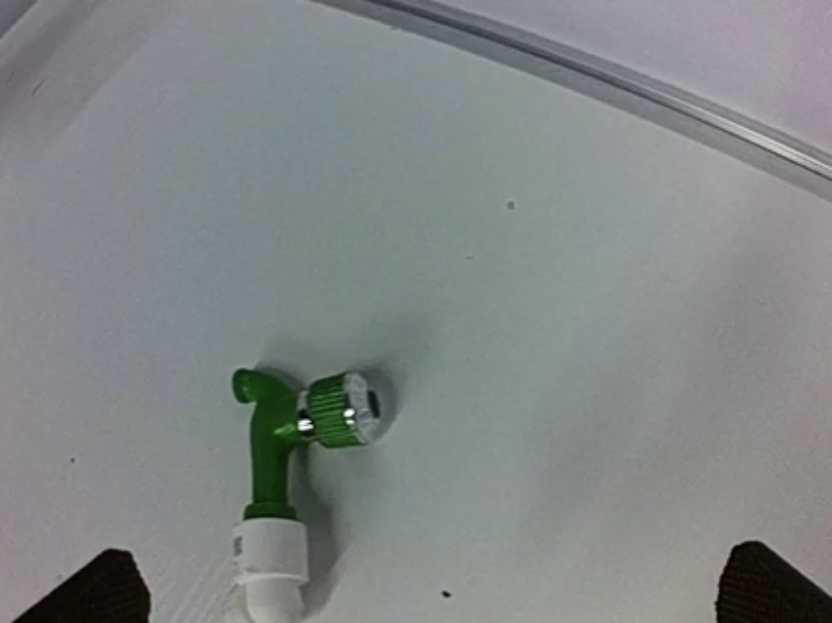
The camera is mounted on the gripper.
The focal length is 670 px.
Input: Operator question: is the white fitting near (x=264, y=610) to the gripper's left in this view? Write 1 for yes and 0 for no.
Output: 1
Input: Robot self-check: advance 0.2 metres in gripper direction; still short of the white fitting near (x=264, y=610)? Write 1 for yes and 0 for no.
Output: 0
